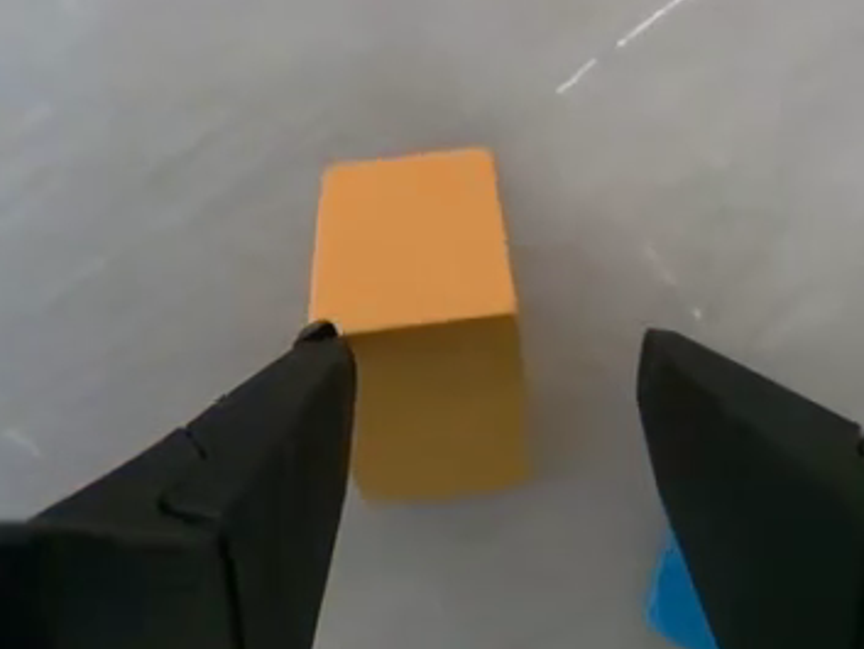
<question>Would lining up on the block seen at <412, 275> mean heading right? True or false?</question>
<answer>False</answer>
